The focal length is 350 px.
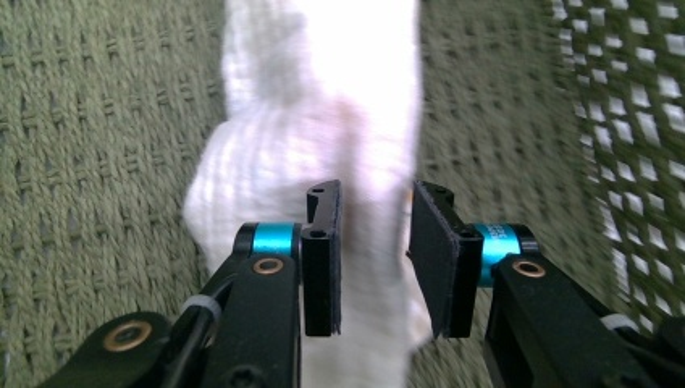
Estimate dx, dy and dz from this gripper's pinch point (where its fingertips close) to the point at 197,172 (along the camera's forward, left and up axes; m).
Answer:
(0.023, 0.066, 0.016)

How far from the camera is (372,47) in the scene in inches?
5.50

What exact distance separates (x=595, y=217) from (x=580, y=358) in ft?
0.414

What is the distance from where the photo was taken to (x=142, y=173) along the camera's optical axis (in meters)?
0.138

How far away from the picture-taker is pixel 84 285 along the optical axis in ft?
0.441

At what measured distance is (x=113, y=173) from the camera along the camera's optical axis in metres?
0.137

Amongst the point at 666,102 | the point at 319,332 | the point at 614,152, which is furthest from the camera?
the point at 614,152

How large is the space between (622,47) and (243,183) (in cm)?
14.5

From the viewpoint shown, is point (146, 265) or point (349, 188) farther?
point (146, 265)

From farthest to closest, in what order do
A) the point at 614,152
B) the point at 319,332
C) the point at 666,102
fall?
the point at 614,152
the point at 666,102
the point at 319,332

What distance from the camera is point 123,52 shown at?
14.2cm

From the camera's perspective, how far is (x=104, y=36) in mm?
142

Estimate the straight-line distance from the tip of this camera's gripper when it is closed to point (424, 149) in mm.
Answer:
50

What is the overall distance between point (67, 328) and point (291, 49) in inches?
5.36

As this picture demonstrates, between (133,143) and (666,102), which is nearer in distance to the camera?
(666,102)

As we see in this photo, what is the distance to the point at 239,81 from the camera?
14.0 centimetres

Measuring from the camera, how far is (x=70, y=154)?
0.138m

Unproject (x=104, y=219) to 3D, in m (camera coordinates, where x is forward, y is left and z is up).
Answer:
(0.136, 0.093, -0.010)

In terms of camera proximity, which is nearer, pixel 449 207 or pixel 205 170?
pixel 449 207

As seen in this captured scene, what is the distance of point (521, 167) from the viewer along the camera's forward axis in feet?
0.491

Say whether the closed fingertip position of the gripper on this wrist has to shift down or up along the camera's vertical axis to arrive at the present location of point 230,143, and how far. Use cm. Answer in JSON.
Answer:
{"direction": "up", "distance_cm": 2.5}

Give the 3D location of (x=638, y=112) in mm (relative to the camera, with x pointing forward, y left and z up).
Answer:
(125, -106, 29)

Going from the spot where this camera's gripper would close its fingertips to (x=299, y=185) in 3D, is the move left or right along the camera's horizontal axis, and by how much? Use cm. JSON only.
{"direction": "left", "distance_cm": 2.4}

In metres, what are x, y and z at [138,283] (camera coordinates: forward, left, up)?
(0.136, 0.080, -0.035)

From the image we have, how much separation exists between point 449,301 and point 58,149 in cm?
15.5

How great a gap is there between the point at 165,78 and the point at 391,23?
3.74 inches

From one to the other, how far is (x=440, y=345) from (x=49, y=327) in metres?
0.153
